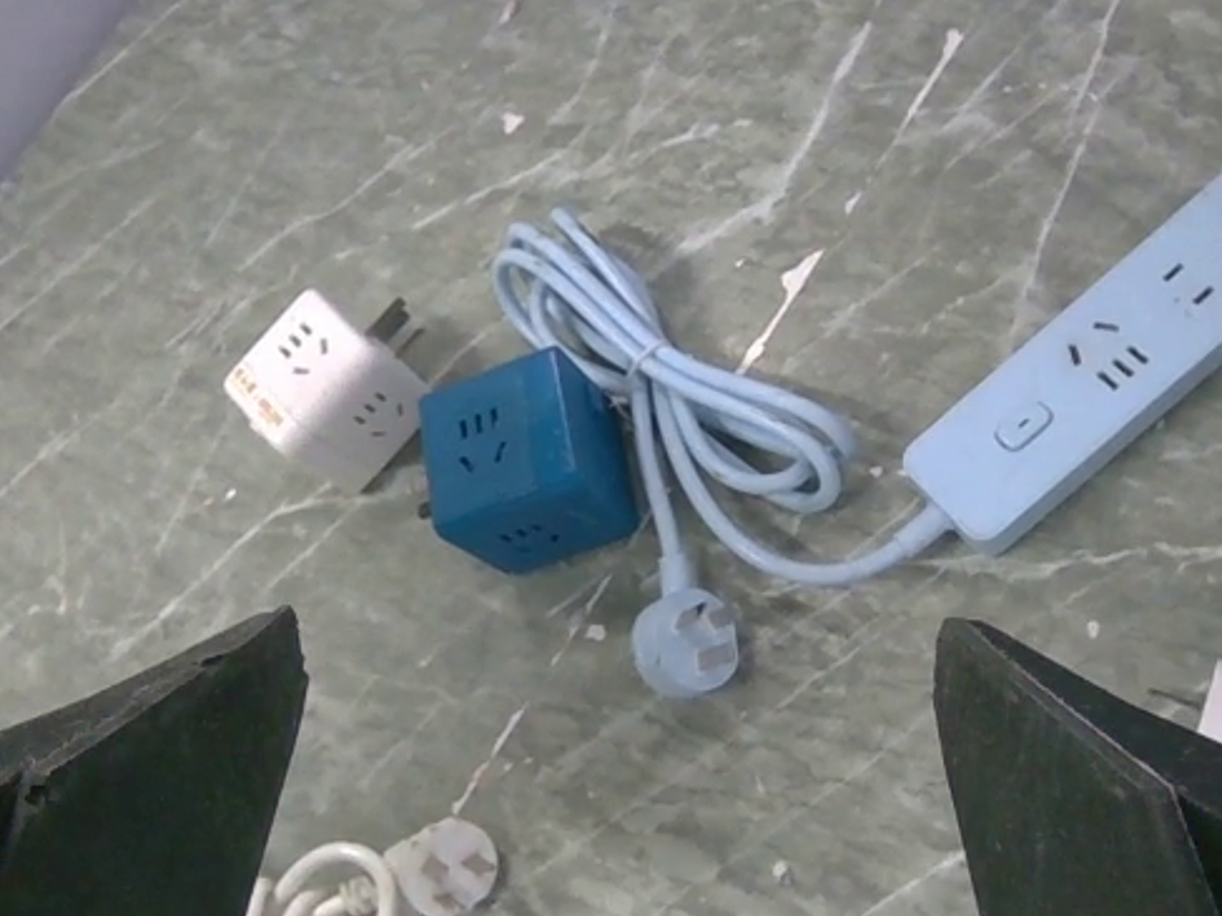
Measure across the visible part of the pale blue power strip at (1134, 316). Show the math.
Physical size: about 4.7 cm
Opposite edges: (1102, 278), (1193, 385)
Apparent size = sqrt((1193 - 1102)^2 + (385 - 278)^2) = 140 px
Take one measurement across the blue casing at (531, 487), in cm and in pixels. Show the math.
Physical size: about 7.6 cm
Opposite edges: (490, 370), (557, 559)
Apparent size = sqrt((557 - 490)^2 + (559 - 370)^2) = 201 px
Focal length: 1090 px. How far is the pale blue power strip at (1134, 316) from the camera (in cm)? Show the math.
Distance = focal length * physical size / apparent size = 1090 * 4.7 / 140 = 36.6 cm
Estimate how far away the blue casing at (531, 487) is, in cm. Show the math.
Distance = focal length * physical size / apparent size = 1090 * 7.6 / 201 = 41.2 cm
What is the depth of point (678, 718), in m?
0.398
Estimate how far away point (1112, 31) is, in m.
0.426
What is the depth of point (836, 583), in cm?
38.0
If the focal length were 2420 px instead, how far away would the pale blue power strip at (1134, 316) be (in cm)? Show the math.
Distance = focal length * physical size / apparent size = 2420 * 4.7 / 140 = 81.2 cm
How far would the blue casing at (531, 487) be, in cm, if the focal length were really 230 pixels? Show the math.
Distance = focal length * physical size / apparent size = 230 * 7.6 / 201 = 8.7 cm
